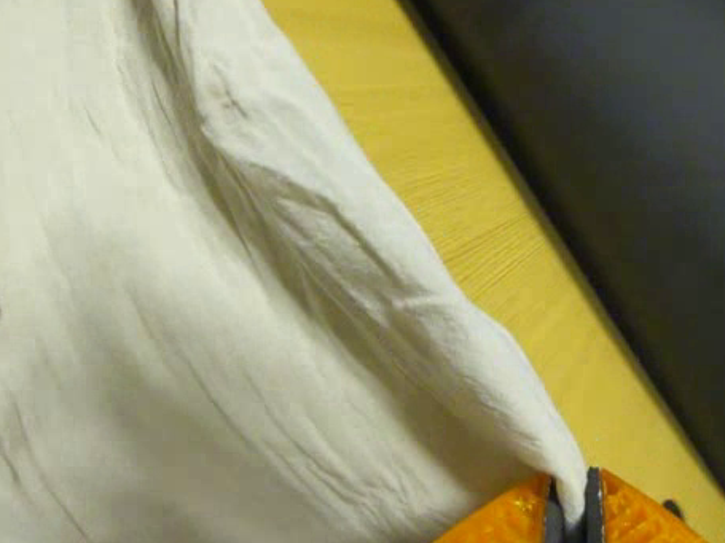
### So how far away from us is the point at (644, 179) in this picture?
The depth is 13.9 in.

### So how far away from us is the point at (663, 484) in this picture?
The depth is 14.0 in.

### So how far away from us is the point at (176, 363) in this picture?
The depth is 6.2 in.

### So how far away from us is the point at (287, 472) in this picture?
The depth is 6.1 in.

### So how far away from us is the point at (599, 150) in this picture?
The depth is 14.6 in.

